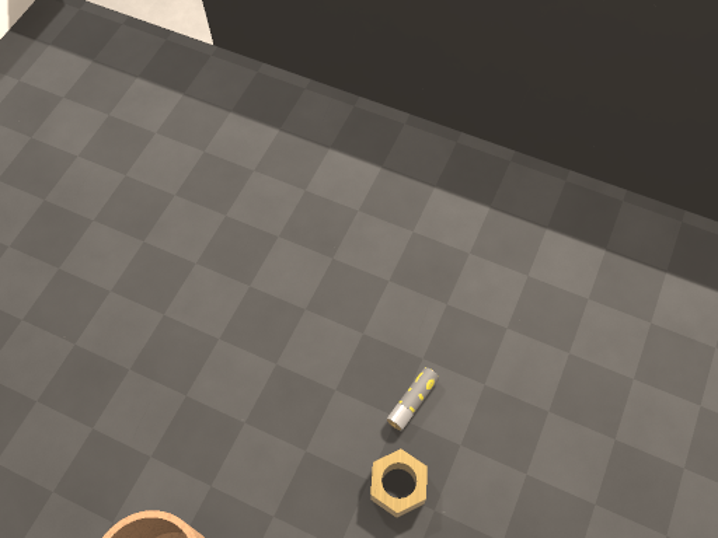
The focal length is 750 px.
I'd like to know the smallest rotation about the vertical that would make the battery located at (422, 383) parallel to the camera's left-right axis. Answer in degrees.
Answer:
around 54°
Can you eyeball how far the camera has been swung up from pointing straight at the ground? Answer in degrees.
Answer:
around 27°
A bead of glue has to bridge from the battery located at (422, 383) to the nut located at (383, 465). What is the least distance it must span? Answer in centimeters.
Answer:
around 1.7 centimeters
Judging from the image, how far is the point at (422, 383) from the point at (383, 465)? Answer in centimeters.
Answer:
around 7.0 centimeters
